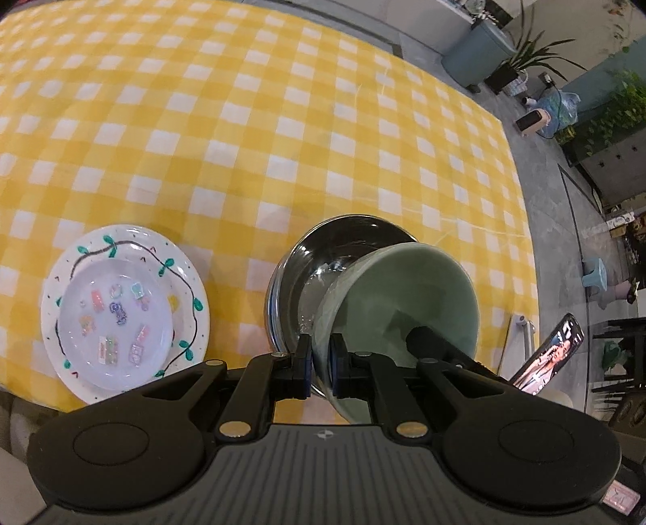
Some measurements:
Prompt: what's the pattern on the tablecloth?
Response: yellow and white checks

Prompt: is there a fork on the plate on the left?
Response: no

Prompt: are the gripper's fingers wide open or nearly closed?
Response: nearly closed

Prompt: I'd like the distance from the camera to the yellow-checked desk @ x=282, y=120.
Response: ~10.9 inches

